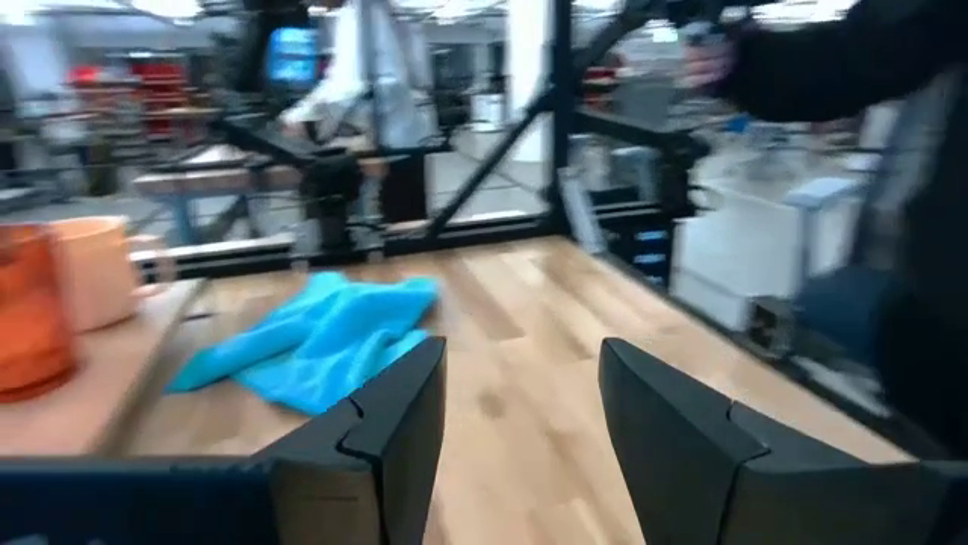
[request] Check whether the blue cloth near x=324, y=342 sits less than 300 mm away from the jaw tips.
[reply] No
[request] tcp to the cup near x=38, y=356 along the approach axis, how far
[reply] Approx. 21.5 cm
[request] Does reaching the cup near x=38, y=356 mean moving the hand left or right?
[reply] Left
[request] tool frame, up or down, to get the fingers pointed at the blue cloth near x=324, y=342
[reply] Down
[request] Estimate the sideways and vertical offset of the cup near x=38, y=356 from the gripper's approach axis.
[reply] Left by 33.8 cm / down by 12.0 cm
